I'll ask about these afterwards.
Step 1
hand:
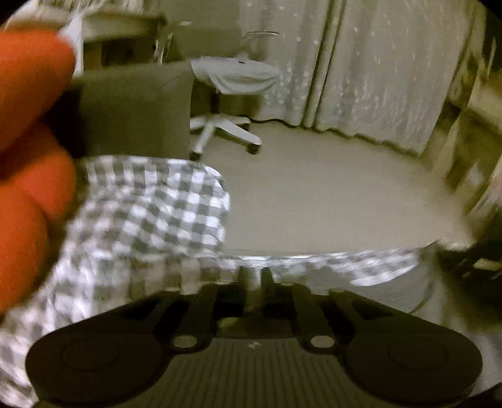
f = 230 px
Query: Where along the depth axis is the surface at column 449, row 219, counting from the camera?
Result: 1.126 metres
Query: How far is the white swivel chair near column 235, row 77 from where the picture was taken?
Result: 0.844 metres
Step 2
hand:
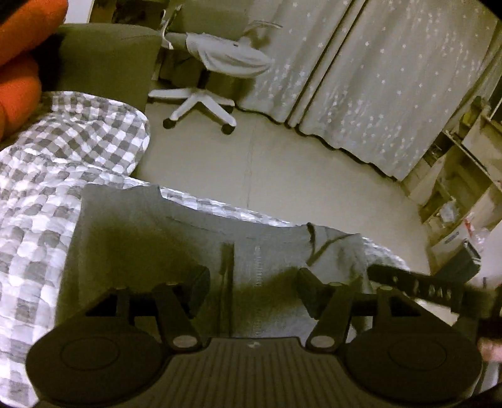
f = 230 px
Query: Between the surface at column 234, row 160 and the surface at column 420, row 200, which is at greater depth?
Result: the surface at column 420, row 200
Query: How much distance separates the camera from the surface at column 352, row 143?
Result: 1.595 metres
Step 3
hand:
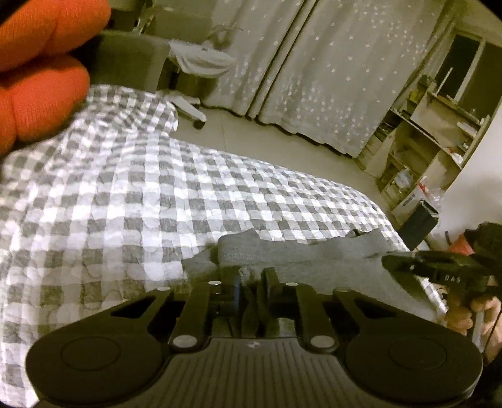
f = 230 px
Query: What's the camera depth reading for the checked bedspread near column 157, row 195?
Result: 0.218 metres
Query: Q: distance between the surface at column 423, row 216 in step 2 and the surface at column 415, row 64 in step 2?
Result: 1.233 metres
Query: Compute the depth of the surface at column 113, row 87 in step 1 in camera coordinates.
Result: 0.237 metres
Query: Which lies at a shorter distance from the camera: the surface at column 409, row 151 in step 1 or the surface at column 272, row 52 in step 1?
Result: the surface at column 272, row 52 in step 1
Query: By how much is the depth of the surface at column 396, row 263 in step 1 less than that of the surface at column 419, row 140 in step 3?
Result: 1.487 metres
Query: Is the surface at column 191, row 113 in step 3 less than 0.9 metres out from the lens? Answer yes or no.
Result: no
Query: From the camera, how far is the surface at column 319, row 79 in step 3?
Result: 1.568 metres
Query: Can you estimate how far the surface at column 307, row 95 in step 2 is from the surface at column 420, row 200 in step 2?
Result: 1.411 metres
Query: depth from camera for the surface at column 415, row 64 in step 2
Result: 1.106 metres
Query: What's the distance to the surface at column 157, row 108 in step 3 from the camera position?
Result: 0.423 metres
